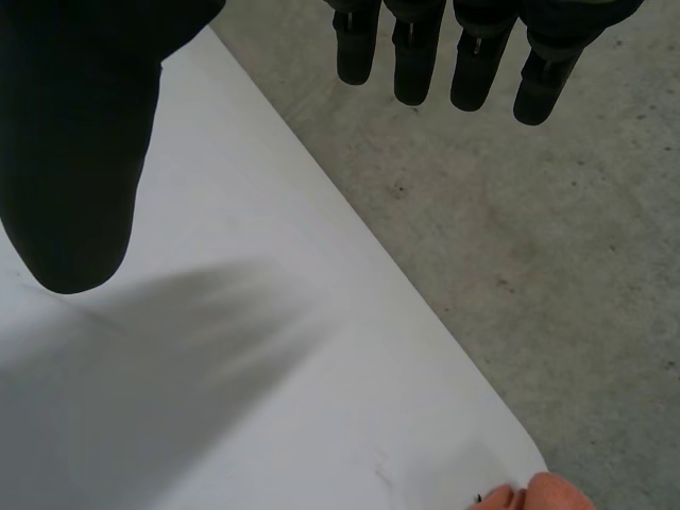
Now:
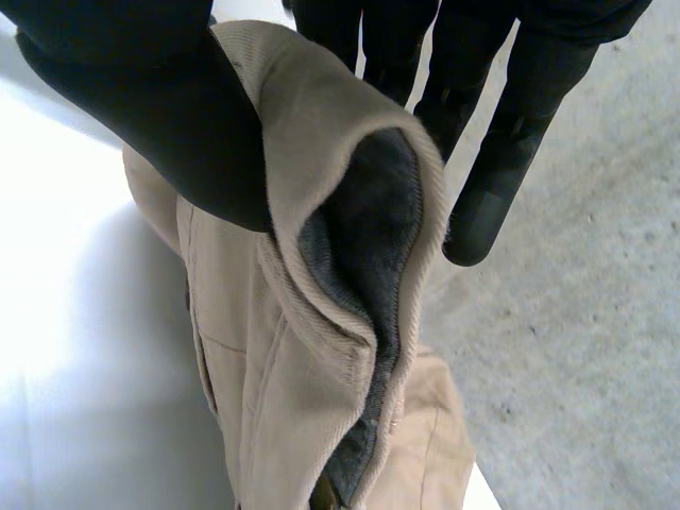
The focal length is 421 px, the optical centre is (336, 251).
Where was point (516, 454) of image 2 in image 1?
[411, 223]
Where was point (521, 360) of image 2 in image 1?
[407, 140]
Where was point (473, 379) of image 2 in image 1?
[368, 168]
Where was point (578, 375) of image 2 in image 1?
[456, 141]
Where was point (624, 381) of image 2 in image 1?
[493, 138]
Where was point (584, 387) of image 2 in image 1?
[462, 151]
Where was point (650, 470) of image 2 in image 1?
[513, 205]
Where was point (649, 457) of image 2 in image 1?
[512, 196]
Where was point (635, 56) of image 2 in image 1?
out of view
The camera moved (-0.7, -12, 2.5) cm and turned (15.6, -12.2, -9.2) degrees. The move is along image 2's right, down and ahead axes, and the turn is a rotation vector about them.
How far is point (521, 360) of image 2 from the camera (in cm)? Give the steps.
Match in image 1: (407, 140)
Lens distortion: small
Corrected for the turn = (407, 140) rotated by (-15.6, 12.2, 9.2) degrees = (509, 274)
Shift in y = 274 - 360 = -86 px
Pixels from centre = 274 - 251 = 23 px
Depth = (focal length × move down - pixels from centre × move ahead) / shift = (421 × (-12) - 23 × 2.5) / (-86) = (-5052 - 57.5) / (-86) = -5109.5 / (-86) = 59.4 cm
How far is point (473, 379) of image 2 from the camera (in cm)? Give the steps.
Match in image 1: (368, 168)
Lens distortion: small
Corrected for the turn = (368, 168) rotated by (-15.6, 12.2, 9.2) degrees = (464, 296)
Shift in y = 296 - 379 = -83 px
Pixels from centre = 296 - 251 = 45 px
Depth = (focal length × move down - pixels from centre × move ahead) / shift = (421 × (-12) - 45 × 2.5) / (-83) = (-5052 - 112.5) / (-83) = -5164.5 / (-83) = 62.2 cm
